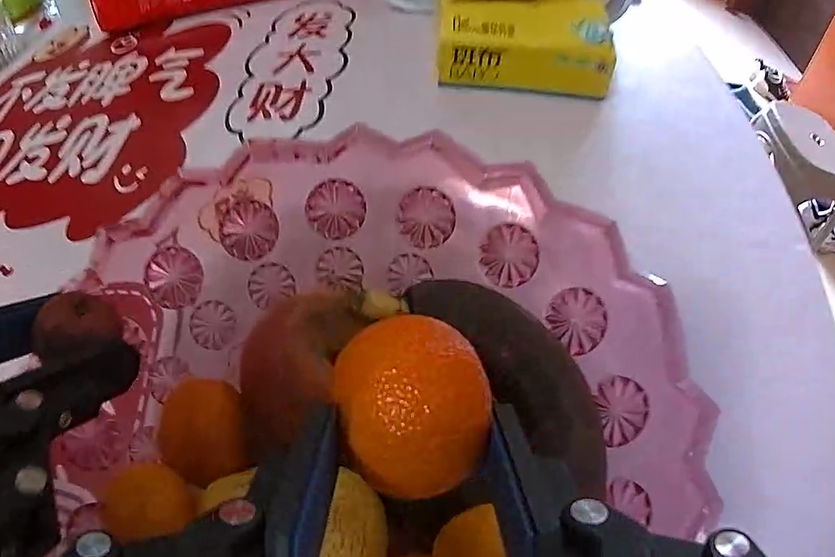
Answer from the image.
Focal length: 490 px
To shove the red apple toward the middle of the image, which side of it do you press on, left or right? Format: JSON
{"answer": "left"}
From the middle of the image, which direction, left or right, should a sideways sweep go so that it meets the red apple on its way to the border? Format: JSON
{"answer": "left"}
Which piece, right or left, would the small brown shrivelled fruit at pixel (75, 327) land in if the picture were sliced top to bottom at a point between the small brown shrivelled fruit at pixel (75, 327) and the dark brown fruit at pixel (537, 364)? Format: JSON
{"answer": "left"}
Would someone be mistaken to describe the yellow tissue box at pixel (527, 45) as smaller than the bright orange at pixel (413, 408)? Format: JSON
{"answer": "yes"}
